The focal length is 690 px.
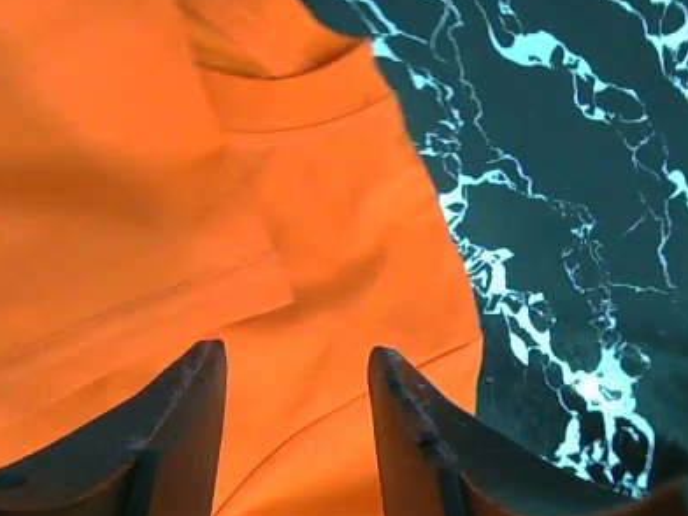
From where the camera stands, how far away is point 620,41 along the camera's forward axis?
31.2 centimetres

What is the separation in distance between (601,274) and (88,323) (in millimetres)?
223

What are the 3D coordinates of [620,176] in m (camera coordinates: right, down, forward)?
(0.125, -0.037, 0.317)

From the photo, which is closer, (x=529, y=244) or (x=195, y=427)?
(x=195, y=427)

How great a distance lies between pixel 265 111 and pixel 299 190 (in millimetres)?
31

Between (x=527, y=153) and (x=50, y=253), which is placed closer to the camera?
(x=50, y=253)

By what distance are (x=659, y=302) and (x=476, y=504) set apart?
0.298 meters

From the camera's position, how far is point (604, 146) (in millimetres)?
313

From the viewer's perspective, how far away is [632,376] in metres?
0.328

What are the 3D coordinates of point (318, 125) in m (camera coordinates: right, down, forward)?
(-0.010, -0.048, 0.252)

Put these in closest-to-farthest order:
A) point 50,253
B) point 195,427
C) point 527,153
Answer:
point 195,427 < point 50,253 < point 527,153

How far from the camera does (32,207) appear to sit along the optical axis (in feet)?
0.686

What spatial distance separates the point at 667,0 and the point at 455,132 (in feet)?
0.417

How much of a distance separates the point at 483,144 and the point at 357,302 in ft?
0.292

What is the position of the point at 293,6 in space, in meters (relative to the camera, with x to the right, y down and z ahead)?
(-0.018, -0.088, 0.241)

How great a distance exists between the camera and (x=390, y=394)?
119mm

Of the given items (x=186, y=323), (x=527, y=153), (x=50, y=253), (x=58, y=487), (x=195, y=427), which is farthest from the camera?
(x=527, y=153)

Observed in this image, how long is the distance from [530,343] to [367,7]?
15.7 cm

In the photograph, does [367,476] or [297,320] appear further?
[367,476]

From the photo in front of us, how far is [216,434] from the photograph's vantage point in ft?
0.434

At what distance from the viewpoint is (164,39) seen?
22.1cm

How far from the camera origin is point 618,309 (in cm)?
32.2

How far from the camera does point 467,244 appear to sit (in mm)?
289
